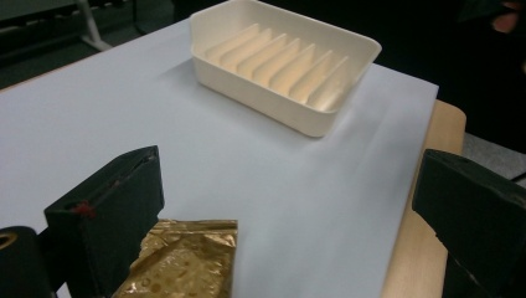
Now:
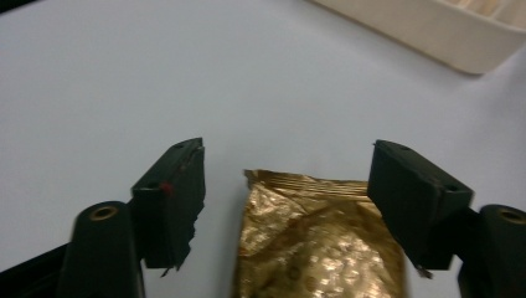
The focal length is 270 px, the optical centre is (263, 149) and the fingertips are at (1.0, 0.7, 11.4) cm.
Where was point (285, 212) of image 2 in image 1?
[152, 245]
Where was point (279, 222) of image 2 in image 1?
[145, 253]
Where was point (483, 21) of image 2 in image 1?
[300, 104]
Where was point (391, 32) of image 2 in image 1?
[261, 110]
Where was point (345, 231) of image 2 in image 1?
[187, 253]
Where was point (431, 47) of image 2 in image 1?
[285, 120]
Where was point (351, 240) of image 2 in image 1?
[191, 259]
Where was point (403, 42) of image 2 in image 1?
[270, 116]
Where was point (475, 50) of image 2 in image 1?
[307, 122]
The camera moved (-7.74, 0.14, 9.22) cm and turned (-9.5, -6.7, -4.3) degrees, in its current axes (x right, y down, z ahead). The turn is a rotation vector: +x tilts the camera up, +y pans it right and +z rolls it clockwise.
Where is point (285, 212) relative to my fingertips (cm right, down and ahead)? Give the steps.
Match in image 1: (152, 245)
Lens distortion: small
Corrected for the turn = (152, 245) rotated by (9.5, 6.7, 4.3) degrees = (186, 188)
Disparity in x = 186 - 285 = -99 px
Pixels from centre = 186 - 263 = -77 px
Depth = (focal length * move right - pixels from centre * move ahead) / disparity = (270 * (-7.74) - (-77) * 9.22) / (-99) = (-2089.8 - (-709.94)) / (-99) = -1379.86 / (-99) = 13.9 cm
Right of the camera = (x - centre x) * depth / focal length = (285 - 263) * 13.9 / 270 = 1.1 cm
Down from the camera = (y - centre y) * depth / focal length = (212 - 149) * 13.9 / 270 = 3.2 cm
From the fingertips = (right, down, depth) - fingertips = (1.1, 3.2, 13.9) - (1.0, 0.7, 11.4) = (0.1, 2.5, 2.5) cm
Between the fingers? no
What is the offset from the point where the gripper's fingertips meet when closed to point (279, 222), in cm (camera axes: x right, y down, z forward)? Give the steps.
Match in image 1: (145, 253)
Lens distortion: small
Corrected for the turn = (145, 253) rotated by (9.5, 6.7, 4.3) degrees = (180, 194)
Disparity in x = 180 - 279 = -99 px
Pixels from centre = 180 - 263 = -83 px
Depth = (focal length * move right - pixels from centre * move ahead) / disparity = (270 * (-7.74) - (-83) * 9.22) / (-99) = (-2089.8 - (-765.26)) / (-99) = -1324.54 / (-99) = 13.4 cm
Right of the camera = (x - centre x) * depth / focal length = (279 - 263) * 13.4 / 270 = 0.8 cm
Down from the camera = (y - centre y) * depth / focal length = (222 - 149) * 13.4 / 270 = 3.6 cm
From the fingertips = (right, down, depth) - fingertips = (0.8, 3.6, 13.4) - (1.0, 0.7, 11.4) = (-0.2, 2.9, 2.0) cm
Between the fingers? no
